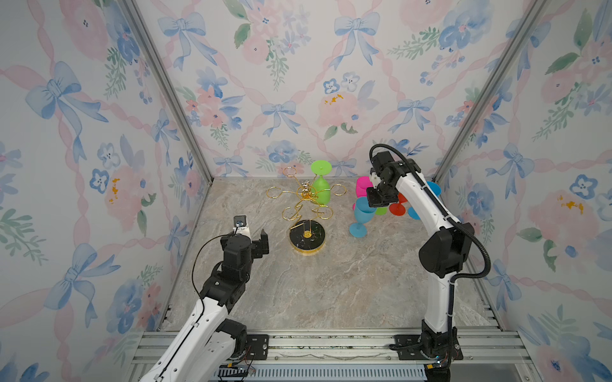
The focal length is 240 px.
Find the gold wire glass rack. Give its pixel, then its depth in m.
(307, 236), 0.999 m
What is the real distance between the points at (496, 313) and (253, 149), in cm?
119.1
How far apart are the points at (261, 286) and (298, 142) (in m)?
0.643
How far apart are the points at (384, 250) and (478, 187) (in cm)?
46.2
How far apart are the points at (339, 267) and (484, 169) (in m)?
0.692
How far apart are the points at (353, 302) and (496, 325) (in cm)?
50.0
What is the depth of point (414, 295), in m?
0.865
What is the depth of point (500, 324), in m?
0.854
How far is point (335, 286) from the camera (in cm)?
88.4
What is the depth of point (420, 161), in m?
1.189
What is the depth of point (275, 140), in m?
1.094
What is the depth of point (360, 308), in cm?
83.6
